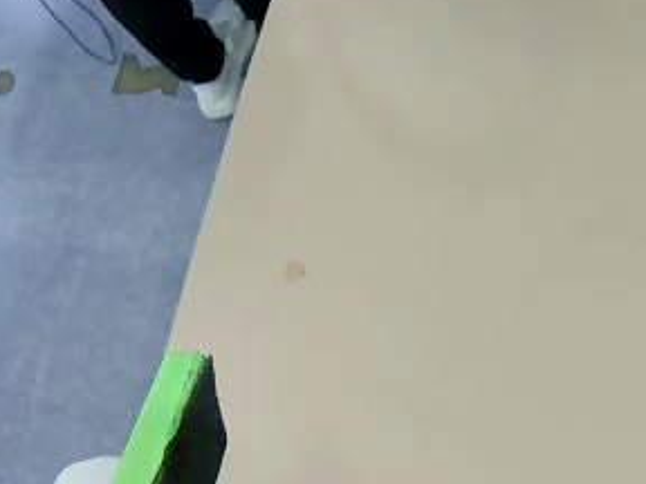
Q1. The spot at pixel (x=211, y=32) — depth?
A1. 168.5 cm

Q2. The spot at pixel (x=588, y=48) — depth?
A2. 66.4 cm

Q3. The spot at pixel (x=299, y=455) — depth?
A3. 64.6 cm

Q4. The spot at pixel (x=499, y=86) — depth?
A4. 68.1 cm

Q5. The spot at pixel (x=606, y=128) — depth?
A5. 63.8 cm

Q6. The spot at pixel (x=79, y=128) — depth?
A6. 200.5 cm

